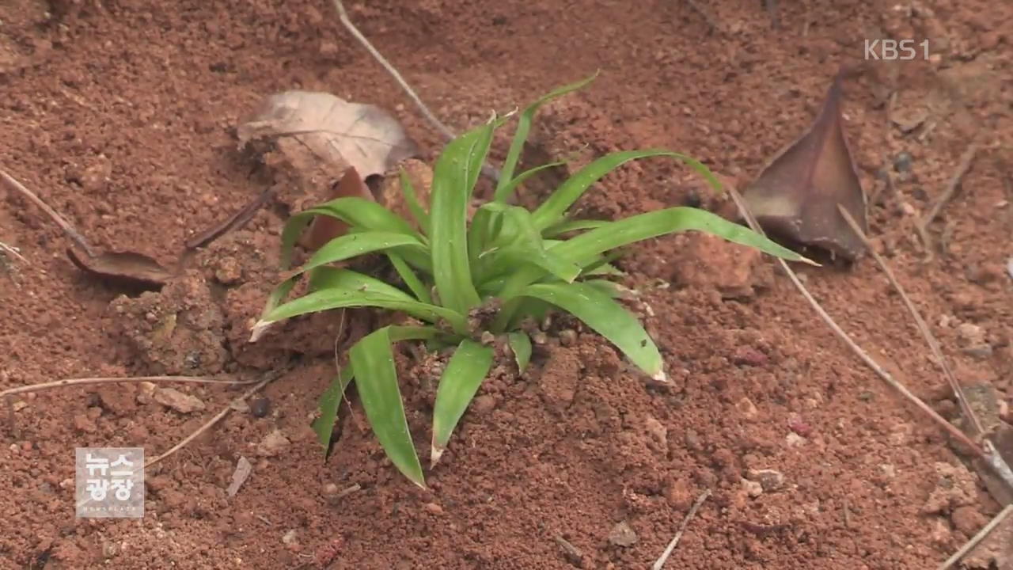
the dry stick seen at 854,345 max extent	10 centimetres
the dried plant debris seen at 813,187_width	3 centimetres
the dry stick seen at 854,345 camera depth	34 centimetres
